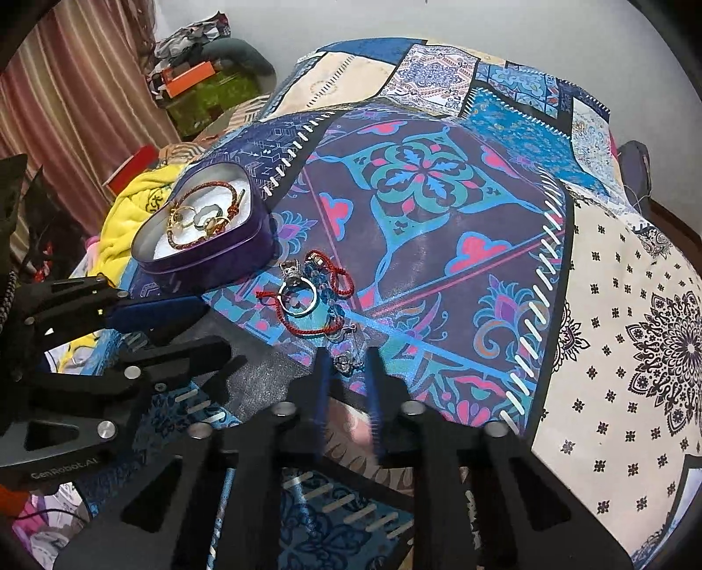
<question>For this image, determine the depth of the surface at column 190, row 156. Measure in centimeters.</question>
<answer>71.1 cm</answer>
<question>How do the surface at column 392, row 275 and the surface at column 392, row 433 compare, which is closer to the camera?</question>
<answer>The surface at column 392, row 433</answer>
<question>Point to the purple heart-shaped tin, then give the depth in centimeters.</question>
<answer>column 220, row 259, 14.0 cm</answer>
